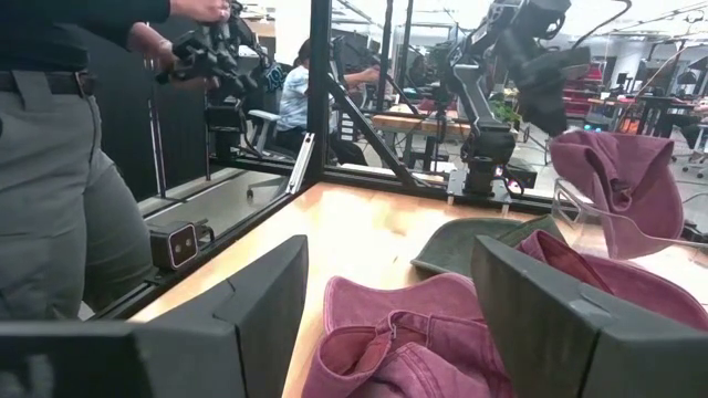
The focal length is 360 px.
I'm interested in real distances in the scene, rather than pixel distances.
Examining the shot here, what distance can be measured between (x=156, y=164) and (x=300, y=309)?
2.84 m

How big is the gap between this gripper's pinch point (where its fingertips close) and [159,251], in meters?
0.39

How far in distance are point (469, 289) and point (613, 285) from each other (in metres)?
0.18

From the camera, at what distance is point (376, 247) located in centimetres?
54.4

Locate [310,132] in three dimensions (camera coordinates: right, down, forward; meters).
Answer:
(-0.093, -0.148, 0.773)

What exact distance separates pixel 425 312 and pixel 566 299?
1.067 ft

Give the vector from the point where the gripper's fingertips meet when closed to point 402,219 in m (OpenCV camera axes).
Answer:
(0.078, 0.016, 0.543)

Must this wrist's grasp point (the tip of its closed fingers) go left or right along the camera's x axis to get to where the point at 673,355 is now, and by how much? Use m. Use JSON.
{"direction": "right", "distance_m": 0.030}

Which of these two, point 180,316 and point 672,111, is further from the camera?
point 672,111

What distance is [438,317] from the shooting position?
0.34 metres

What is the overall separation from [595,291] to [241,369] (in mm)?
69

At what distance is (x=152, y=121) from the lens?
95.89 inches

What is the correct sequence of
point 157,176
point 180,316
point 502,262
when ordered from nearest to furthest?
point 180,316, point 502,262, point 157,176

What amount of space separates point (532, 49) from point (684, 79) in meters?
4.47

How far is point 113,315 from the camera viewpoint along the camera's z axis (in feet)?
1.17

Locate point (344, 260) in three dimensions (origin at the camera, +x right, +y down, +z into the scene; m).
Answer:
(-0.012, 0.084, 0.499)

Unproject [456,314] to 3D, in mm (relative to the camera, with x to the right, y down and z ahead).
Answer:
(102, 113, 353)

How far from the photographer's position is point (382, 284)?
0.45 m

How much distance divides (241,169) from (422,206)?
454 mm

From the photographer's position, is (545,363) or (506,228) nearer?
(545,363)

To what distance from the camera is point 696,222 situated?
680 mm

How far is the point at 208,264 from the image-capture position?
1.511ft

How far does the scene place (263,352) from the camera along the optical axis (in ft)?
0.24

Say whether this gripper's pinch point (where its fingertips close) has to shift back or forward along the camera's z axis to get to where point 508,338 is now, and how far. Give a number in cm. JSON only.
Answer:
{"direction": "back", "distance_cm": 2.5}

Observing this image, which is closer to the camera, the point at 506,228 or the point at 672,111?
the point at 506,228

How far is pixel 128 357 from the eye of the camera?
0.04 metres

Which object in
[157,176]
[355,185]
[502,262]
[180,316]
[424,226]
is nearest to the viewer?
[180,316]
